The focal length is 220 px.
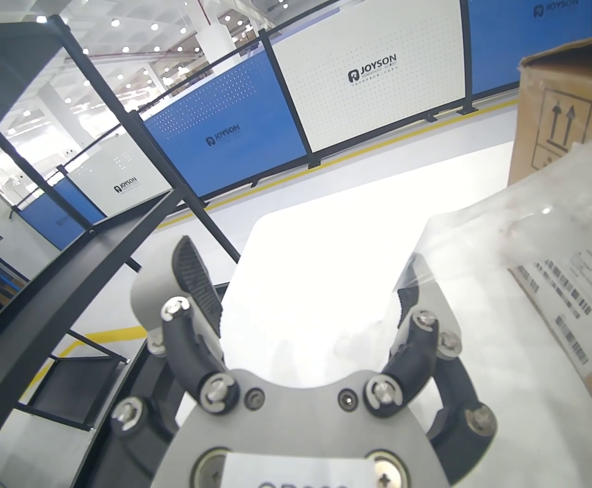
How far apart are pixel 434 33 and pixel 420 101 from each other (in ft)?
1.64

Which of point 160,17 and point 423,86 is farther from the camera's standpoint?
point 160,17

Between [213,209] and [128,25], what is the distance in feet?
14.54

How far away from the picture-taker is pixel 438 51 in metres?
1.64

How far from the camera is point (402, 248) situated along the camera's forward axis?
0.26m

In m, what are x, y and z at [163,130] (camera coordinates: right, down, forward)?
(-1.445, -1.188, 2.220)

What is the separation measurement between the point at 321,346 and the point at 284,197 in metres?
1.83

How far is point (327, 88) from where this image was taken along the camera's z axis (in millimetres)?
1899

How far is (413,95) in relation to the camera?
186.1cm

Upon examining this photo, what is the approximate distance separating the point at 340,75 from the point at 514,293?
2.21 m

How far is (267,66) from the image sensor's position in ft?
5.98

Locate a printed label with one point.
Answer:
(565, 300)

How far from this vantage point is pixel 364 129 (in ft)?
6.84

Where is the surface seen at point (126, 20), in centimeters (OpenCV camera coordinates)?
(-321.5, -410.0, 358.1)

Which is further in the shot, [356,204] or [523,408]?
[356,204]

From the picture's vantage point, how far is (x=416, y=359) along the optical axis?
2.81 inches

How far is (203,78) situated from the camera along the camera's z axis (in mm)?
1954

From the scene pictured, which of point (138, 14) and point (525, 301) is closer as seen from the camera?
point (525, 301)
